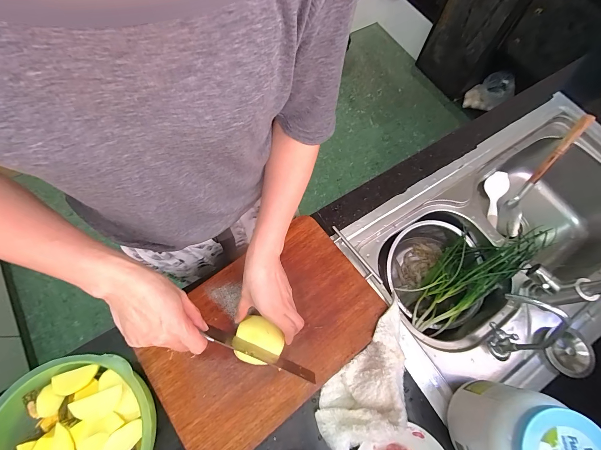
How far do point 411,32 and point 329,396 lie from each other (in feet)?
6.458

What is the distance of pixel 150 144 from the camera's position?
0.767ft

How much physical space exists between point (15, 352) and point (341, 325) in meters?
1.355

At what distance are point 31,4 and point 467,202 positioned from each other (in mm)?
745

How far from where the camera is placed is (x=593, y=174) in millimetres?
750

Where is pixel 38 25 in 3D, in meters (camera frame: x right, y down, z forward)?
(-0.137, -0.105, 0.146)

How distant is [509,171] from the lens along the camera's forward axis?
83.6 cm

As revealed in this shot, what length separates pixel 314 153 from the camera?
0.407 metres

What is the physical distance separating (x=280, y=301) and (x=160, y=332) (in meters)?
0.167

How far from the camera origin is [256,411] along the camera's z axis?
0.449 meters

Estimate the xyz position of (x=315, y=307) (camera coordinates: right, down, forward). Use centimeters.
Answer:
(2.9, 15.4, 52.0)

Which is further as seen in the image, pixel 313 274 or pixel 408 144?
pixel 408 144

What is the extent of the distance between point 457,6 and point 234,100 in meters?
1.616

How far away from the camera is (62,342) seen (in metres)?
1.170

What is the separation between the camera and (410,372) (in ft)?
1.680

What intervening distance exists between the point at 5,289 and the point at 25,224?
1.344 m

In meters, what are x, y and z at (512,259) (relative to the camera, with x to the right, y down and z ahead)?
(0.471, 0.077, 0.622)

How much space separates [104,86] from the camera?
18.1cm

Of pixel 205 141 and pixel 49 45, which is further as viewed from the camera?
pixel 205 141

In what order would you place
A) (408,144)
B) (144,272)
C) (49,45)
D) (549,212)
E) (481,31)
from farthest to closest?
(408,144) > (481,31) > (549,212) > (144,272) > (49,45)

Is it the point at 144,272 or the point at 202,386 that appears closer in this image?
the point at 144,272

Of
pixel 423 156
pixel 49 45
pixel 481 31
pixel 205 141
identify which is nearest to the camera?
pixel 49 45

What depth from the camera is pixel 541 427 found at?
1.164ft
